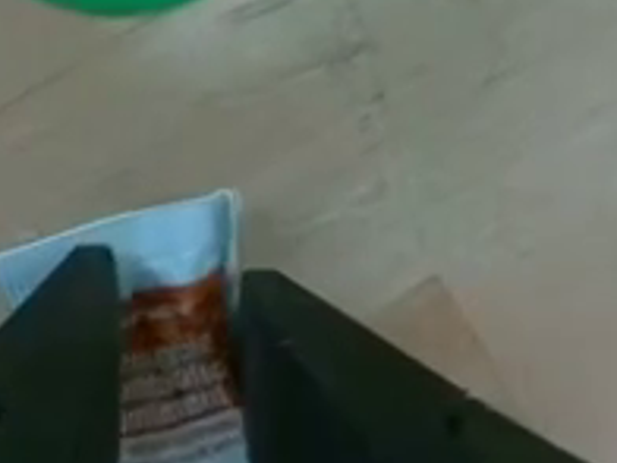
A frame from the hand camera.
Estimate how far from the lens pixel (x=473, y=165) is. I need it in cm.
12.1 centimeters
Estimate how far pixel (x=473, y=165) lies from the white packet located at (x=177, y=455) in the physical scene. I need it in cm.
4.6 centimeters
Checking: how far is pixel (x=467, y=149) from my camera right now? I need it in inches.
4.7 inches
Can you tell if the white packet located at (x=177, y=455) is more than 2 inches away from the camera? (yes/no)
yes
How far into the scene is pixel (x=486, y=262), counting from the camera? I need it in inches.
4.9 inches
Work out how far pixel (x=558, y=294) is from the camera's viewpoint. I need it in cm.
12.8 centimeters
